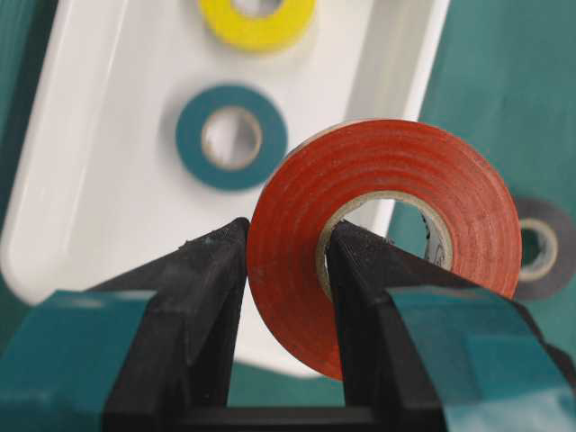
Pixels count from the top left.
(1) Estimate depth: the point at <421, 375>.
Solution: Estimated at 2.9 in.
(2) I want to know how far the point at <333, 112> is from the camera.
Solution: About 15.1 in.
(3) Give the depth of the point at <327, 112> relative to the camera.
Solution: I'd estimate 15.1 in.
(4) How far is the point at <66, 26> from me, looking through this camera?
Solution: Somewhere near 13.5 in.
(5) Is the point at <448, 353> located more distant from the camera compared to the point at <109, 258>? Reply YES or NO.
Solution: NO
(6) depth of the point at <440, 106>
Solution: Somewhere near 15.1 in.
